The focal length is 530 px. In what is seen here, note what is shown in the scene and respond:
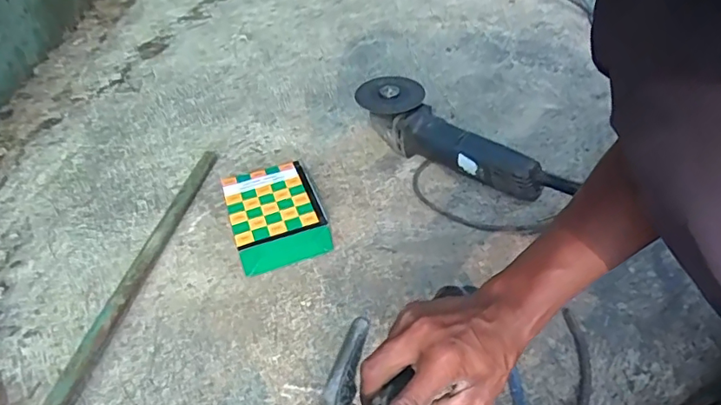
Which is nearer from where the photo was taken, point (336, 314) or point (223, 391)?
point (223, 391)

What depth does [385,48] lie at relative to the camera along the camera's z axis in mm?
1143

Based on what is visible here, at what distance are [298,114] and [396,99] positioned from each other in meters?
0.241

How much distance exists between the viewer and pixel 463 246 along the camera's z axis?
66.6 cm

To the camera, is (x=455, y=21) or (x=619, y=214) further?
(x=455, y=21)

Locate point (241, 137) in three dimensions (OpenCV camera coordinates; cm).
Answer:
(-20.2, -11.0, 91.0)

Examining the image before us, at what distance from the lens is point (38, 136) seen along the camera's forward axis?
968 mm

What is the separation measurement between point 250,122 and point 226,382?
0.513 m

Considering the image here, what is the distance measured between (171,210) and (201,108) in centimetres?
34.0

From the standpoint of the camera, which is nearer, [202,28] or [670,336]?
[670,336]

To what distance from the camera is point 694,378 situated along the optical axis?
502mm

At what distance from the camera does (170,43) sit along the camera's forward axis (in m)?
1.256

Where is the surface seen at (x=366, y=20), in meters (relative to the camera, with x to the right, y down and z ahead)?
(0.014, -0.438, 1.288)

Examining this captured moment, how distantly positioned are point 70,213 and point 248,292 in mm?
350

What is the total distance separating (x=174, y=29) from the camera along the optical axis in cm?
131.9

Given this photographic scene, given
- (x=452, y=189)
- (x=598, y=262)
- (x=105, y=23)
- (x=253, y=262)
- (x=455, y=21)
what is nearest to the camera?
(x=598, y=262)

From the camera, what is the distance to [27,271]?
70.5cm

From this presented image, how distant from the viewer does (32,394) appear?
0.561 m

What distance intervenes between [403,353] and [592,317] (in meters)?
0.287

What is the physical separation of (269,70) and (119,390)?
733 millimetres

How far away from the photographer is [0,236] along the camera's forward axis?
762 mm

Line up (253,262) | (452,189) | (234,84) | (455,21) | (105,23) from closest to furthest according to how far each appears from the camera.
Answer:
(253,262), (452,189), (234,84), (455,21), (105,23)

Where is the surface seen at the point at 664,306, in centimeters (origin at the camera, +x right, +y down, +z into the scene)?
(32.4, 11.1, 57.0)
